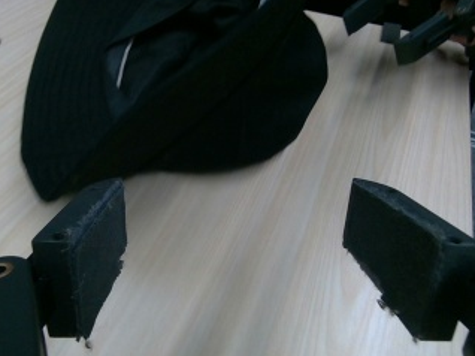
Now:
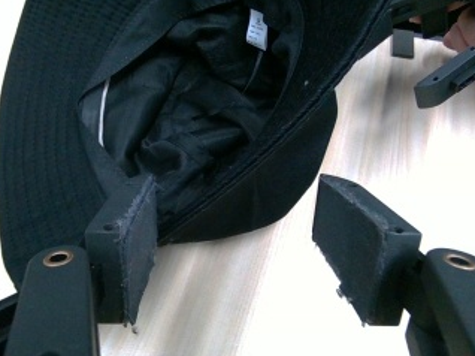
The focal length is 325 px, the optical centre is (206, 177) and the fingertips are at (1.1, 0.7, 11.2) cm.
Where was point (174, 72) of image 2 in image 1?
[190, 45]
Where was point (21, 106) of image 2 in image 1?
[56, 49]
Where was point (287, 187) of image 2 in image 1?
[274, 131]
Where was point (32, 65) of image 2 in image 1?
[70, 18]
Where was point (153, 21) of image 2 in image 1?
out of view
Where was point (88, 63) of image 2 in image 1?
[117, 21]
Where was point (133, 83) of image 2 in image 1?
[154, 47]
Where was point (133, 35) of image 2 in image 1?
[158, 3]
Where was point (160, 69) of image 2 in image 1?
[179, 40]
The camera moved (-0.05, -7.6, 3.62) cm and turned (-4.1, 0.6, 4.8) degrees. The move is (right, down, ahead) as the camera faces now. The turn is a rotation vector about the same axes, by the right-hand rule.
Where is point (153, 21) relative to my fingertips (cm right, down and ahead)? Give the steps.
Match in image 1: out of view, so can't triangulate
Estimated depth ≈ 28.1 cm
Right of the camera = (x - centre x) * depth / focal length = (153 - 206) * 28.1 / 325 = -4.6 cm
Down from the camera = (y - centre y) * depth / focal length = (21 - 177) * 28.1 / 325 = -13.5 cm
From the fingertips = (right, down, depth) - fingertips = (-4.6, -13.5, 28.1) - (1.1, 0.7, 11.2) = (-5.7, -14.2, 16.9) cm
Between the fingers? no
